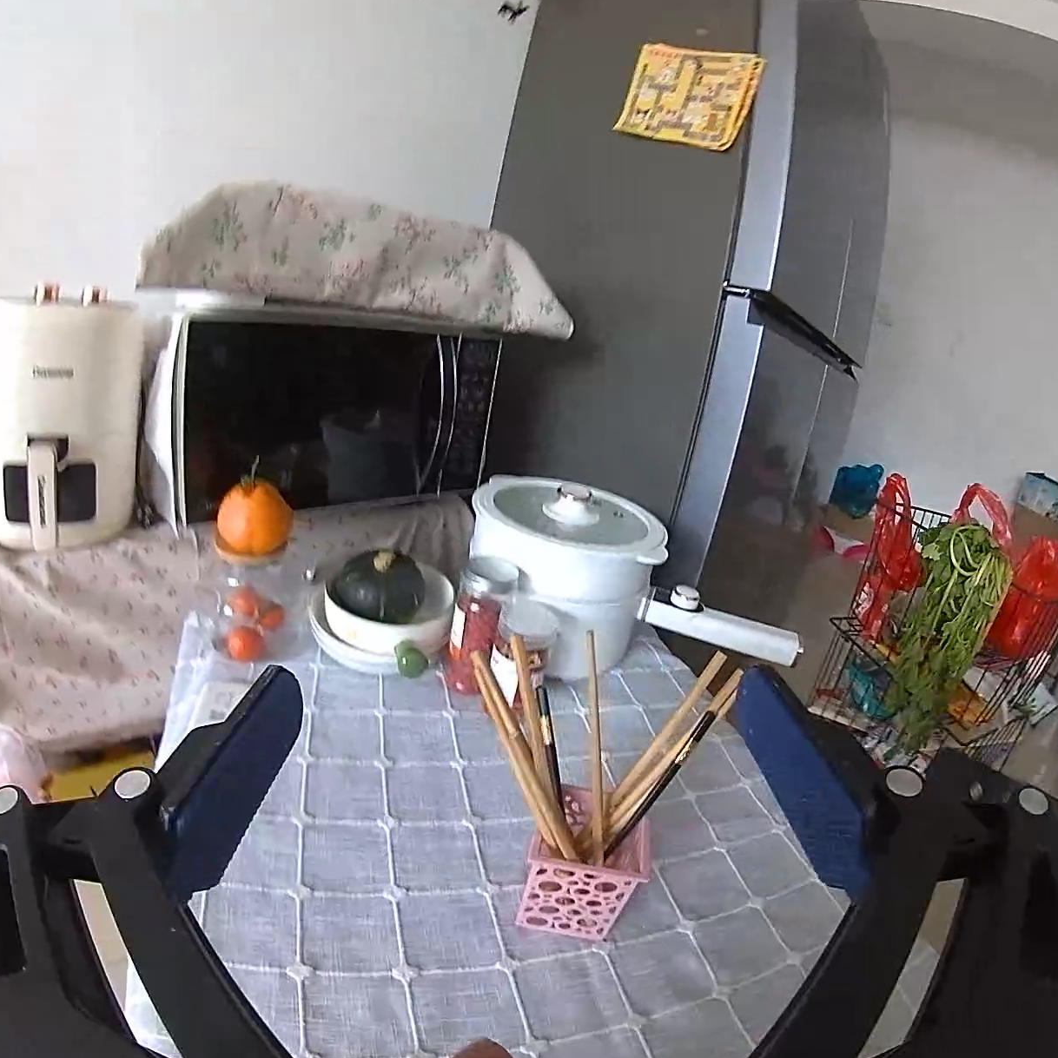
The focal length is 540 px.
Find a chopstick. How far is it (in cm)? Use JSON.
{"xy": [549, 815], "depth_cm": 30.9}
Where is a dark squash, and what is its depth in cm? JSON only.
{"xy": [380, 584], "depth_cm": 56.7}
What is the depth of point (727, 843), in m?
0.407
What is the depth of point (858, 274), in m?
0.944
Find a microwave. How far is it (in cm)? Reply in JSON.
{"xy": [337, 403], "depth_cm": 62.4}
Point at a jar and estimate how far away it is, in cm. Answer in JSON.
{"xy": [486, 584], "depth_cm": 52.6}
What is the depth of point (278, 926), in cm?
26.7
